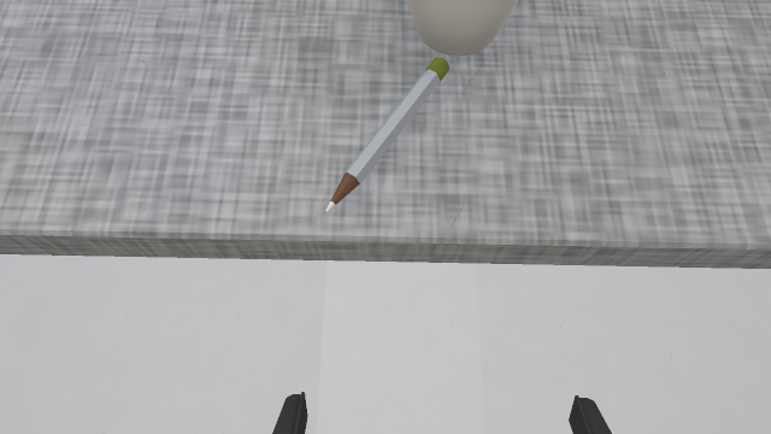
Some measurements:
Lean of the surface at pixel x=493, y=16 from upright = 6 degrees
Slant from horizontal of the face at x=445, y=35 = 78 degrees
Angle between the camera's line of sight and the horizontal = 66 degrees
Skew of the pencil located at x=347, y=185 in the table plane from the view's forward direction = 32 degrees
